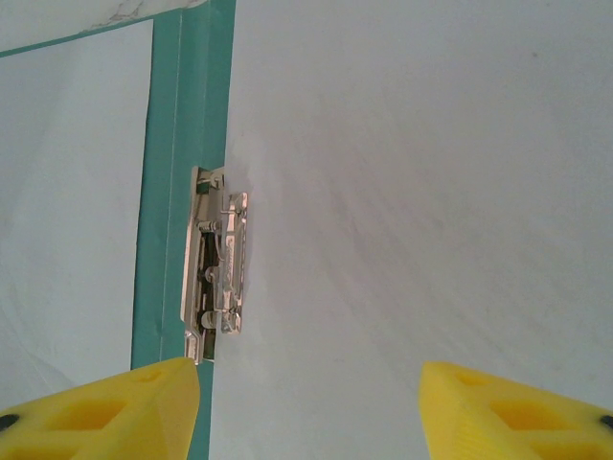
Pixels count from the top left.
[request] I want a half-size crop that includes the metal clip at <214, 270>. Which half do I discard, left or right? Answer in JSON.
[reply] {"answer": "right"}
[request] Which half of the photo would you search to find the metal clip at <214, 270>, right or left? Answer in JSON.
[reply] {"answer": "left"}
